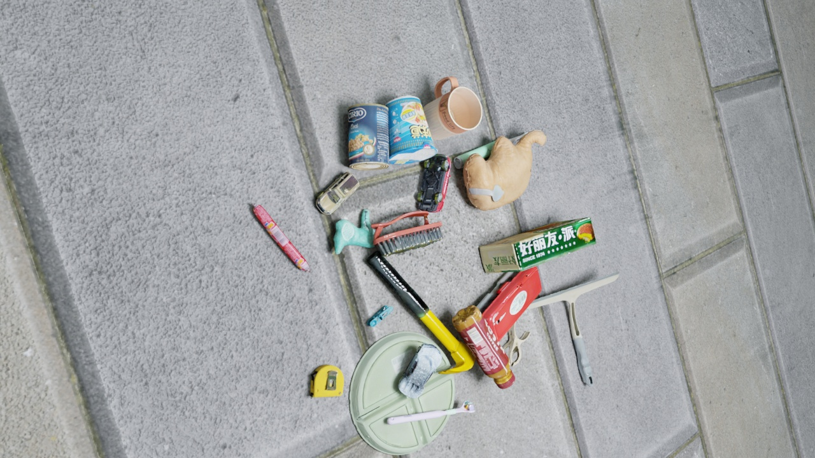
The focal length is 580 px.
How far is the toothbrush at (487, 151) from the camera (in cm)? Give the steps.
Edge pixels: (453, 163), (527, 133)
True size across the line of sight ≈ 17.4 cm
Apparent size = sqrt((527 - 453)^2 + (163 - 133)^2) = 80 px
Distance from the camera = focal length * true size / apparent size = 580 * 17.4 / 80 = 126.2 cm
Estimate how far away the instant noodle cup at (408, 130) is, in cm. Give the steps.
Edge pixels: (409, 95), (409, 164)
True size across the line of sight ≈ 13.1 cm
Apparent size = 164 - 95 = 69 px
Distance from the camera = focal length * true size / apparent size = 580 * 13.1 / 69 = 110.1 cm
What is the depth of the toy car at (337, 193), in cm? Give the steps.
Edge pixels: (319, 210), (354, 176)
True size across the line of sight ≈ 9.0 cm
Apparent size = sqrt((354 - 319)^2 + (210 - 176)^2) = 49 px
Distance from the camera = focal length * true size / apparent size = 580 * 9.0 / 49 = 106.5 cm
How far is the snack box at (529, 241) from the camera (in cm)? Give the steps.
Edge pixels: (482, 264), (593, 228)
True size across the line of sight ≈ 25.1 cm
Apparent size = sqrt((593 - 482)^2 + (264 - 228)^2) = 117 px
Distance from the camera = focal length * true size / apparent size = 580 * 25.1 / 117 = 124.4 cm
